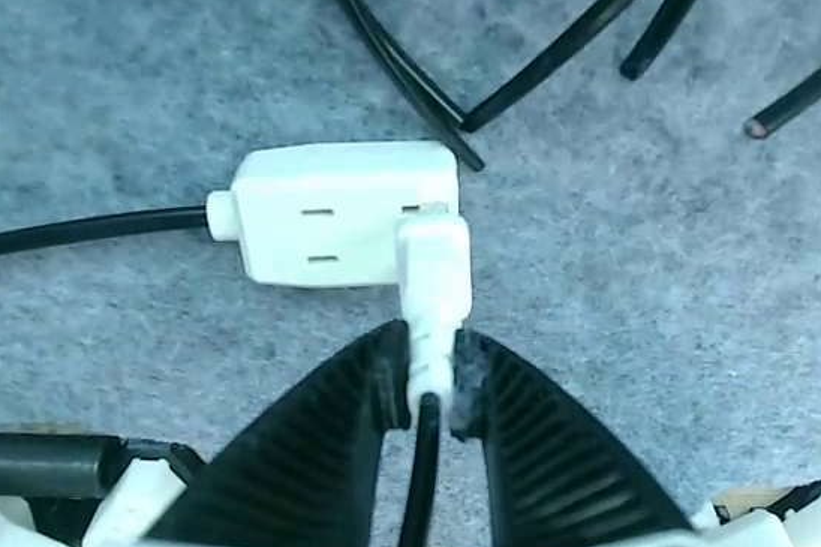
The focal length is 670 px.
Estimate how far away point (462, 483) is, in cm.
21.9
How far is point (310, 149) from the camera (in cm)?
15.5
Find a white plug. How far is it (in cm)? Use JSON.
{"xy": [312, 213], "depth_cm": 14.8}
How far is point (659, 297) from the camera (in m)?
0.187
